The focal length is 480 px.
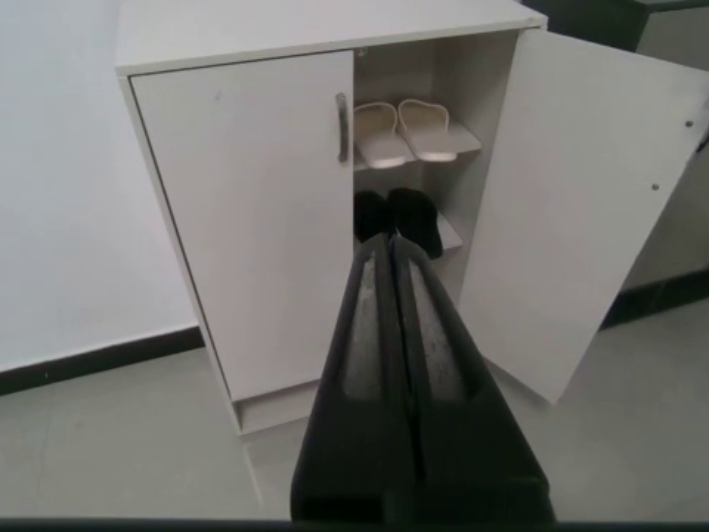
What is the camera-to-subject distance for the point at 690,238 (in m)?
1.225

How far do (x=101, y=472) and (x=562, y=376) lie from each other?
100.7 centimetres

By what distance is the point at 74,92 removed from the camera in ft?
2.709

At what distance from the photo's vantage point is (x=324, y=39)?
59.6cm

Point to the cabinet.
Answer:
(248,235)

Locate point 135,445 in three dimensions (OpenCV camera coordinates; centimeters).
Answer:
(-51.0, 41.6, 110.8)

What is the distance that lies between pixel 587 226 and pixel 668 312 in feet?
2.900

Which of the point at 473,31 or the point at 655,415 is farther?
the point at 655,415

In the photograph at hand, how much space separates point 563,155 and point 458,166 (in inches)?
10.61

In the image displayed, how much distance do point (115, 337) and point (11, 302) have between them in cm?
24.1

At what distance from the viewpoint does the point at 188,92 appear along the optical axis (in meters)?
0.581

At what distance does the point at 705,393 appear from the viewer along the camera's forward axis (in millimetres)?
1246

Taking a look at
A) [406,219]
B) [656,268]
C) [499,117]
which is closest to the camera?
[499,117]

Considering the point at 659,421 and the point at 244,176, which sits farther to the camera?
the point at 659,421

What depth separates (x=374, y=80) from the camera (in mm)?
989

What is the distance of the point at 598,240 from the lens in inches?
30.43

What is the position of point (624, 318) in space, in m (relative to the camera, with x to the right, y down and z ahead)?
(0.762, 0.150, 1.385)

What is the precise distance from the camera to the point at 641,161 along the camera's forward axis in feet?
2.203
